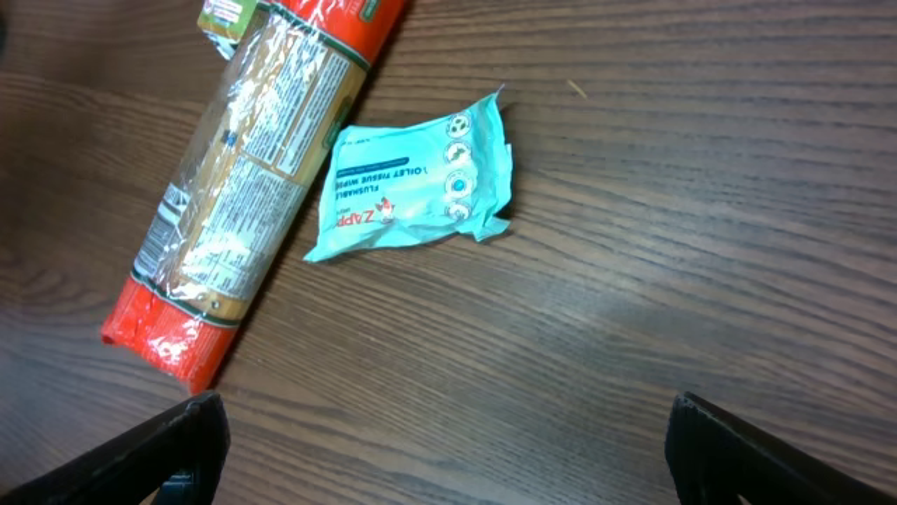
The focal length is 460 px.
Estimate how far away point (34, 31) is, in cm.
43.8
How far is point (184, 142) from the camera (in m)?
0.344
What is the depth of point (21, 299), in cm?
39.9
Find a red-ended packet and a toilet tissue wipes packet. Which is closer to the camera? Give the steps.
Red-ended packet: at (300, 63), depth: about 25.5 cm
Toilet tissue wipes packet: at (418, 177), depth: about 22.9 cm
Compare the depths: 22.9 < 25.5
Closer to the camera: toilet tissue wipes packet
